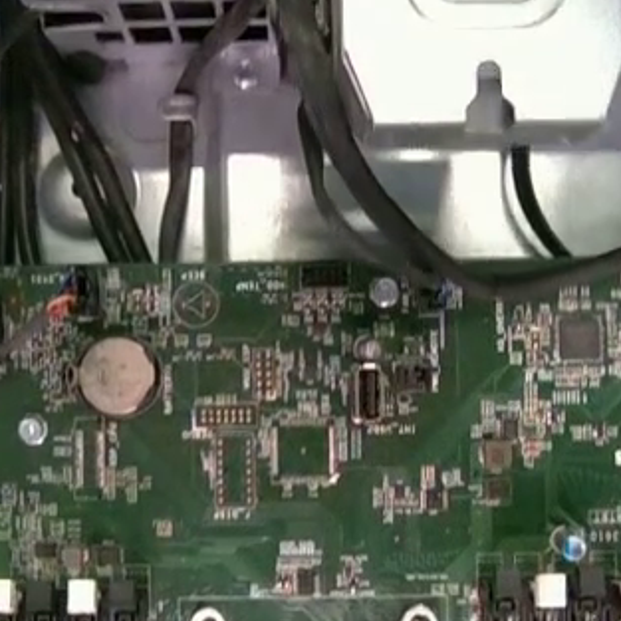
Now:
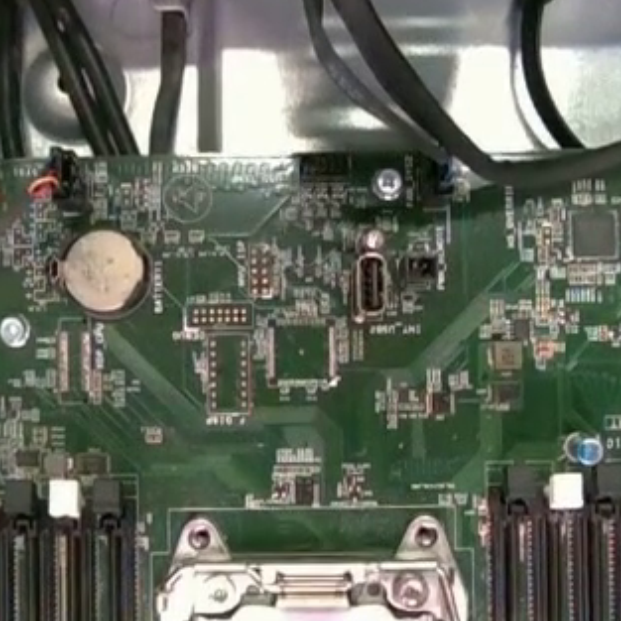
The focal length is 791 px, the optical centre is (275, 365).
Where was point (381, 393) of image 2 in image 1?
[378, 490]
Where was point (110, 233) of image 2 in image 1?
[122, 339]
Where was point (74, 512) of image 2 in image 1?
[91, 609]
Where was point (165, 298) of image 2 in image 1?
[175, 399]
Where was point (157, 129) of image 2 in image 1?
[166, 234]
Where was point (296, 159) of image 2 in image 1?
[298, 268]
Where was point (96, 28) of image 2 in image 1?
[107, 133]
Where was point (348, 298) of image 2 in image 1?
[347, 400]
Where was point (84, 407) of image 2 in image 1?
[98, 502]
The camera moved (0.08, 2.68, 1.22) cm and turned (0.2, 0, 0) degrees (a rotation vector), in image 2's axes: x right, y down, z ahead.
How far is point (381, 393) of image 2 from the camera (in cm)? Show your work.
In image 1: (378, 490)
Lens distortion: small
Without the rotation = (378, 490) rotated by (-0.2, 0, 0) degrees = (378, 493)
Shift in y = 493 - 393 = 100 px
Pixels from centre = 493 - 365 = 128 px
Depth = (focal length · move down - pixels from centre · move ahead) / shift = (791 · 2.68 - 128 · 1.22) / 100 = (2119.88 - 156.16) / 100 = 1963.72 / 100 = 19.6 cm
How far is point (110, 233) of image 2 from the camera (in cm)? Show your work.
In image 1: (122, 339)
Lens distortion: small
Without the rotation = (122, 339) rotated by (-0.2, 0, 0) degrees = (122, 342)
Shift in y = 342 - 233 = 109 px
Pixels from centre = 342 - 365 = -23 px
Depth = (focal length · move down - pixels from centre · move ahead) / shift = (791 · 2.68 - (-23) · 1.22) / 109 = (2119.88 - (-28.06)) / 109 = 2147.94 / 109 = 19.7 cm
